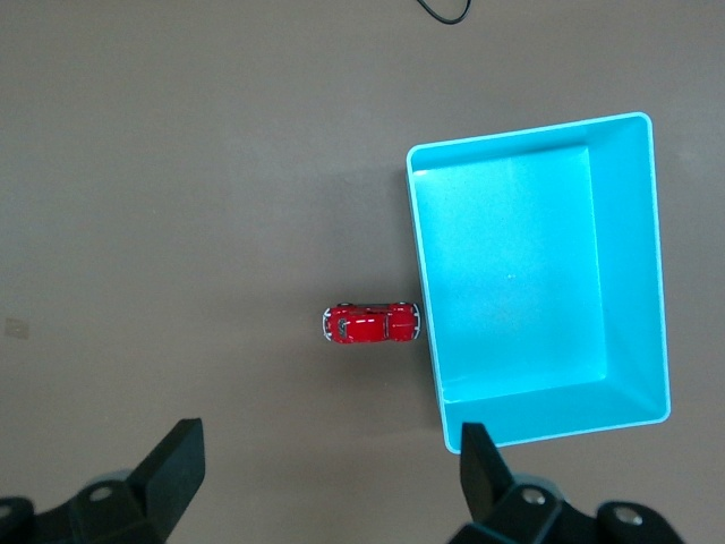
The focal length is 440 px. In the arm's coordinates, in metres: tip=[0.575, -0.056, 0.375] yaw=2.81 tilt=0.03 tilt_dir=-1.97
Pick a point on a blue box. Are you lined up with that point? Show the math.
Blue box: at (537, 231)
Spot straight below the gripper: (353, 295)
Error right in the image ≈ 0.226 m
Error up in the image ≈ 0.075 m
Image right, in the arm's axes = (cos(yaw), sin(yaw)) = (cos(2.81), sin(2.81)) = (-0.946, 0.326)
Image up, in the arm's axes = (-sin(yaw), cos(yaw)) = (-0.326, -0.946)
Move = error right × image right + error up × image up = 0.226 × (-0.946, 0.326) + 0.075 × (-0.326, -0.946) = (-0.238, 0.003) m
Goal = tip + move = (0.575, -0.056) + (-0.238, 0.003) = (0.337, -0.053) m
Length of the move = √((-0.238)² + 0.003²) = 0.238 m
Lined up (within 0.02 m)? 0.238 ≥ 0.02, so no
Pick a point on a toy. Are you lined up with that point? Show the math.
Toy: at (348, 323)
Spot straight below the gripper: (353, 295)
Error right in the image ≈ -0.005 m
Error up in the image ≈ -0.027 m
Image right, in the arm's axes = (cos(yaw), sin(yaw)) = (cos(2.81), sin(2.81)) = (-0.946, 0.326)
Image up, in the arm's axes = (-sin(yaw), cos(yaw)) = (-0.326, -0.946)
Move = error right × image right + error up × image up = -0.005 × (-0.946, 0.326) + (-0.027) × (-0.326, -0.946) = (0.014, 0.024) m
Goal = tip + move = (0.575, -0.056) + (0.014, 0.024) = (0.589, -0.032) m
Length of the move = √(0.014² + 0.024²) = 0.028 m
Lined up (within 0.02 m)? 0.028 ≥ 0.02, so no
